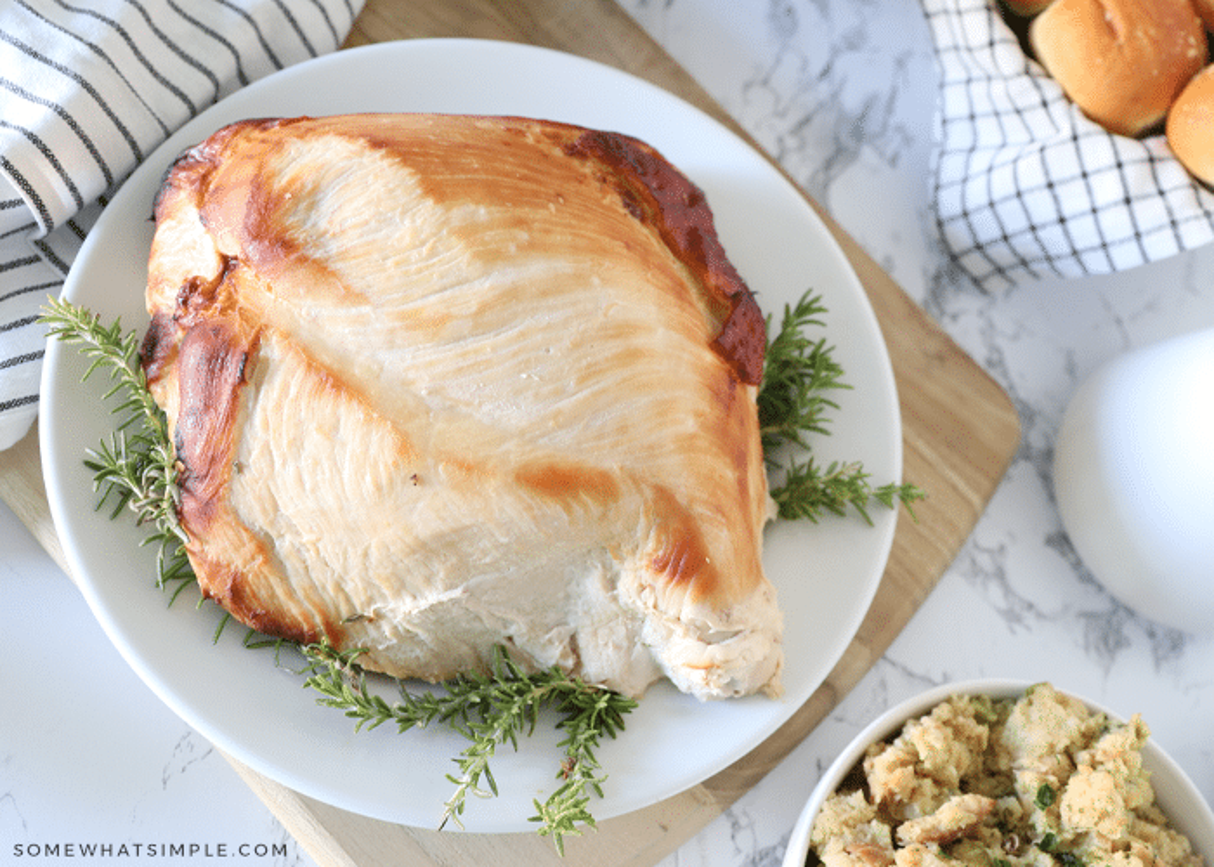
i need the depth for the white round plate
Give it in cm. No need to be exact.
Approx. 56 cm.
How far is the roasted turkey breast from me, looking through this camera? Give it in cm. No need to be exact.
Approx. 52 cm.
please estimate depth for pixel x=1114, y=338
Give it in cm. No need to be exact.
Approx. 72 cm.
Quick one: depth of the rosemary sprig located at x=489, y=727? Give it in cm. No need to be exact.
Approx. 55 cm.
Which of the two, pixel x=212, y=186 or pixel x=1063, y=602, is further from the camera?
Pixel x=1063, y=602.
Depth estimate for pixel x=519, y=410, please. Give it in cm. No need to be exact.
Approx. 52 cm.
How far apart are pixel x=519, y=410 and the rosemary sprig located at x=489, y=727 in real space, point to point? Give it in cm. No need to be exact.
Approx. 11 cm.
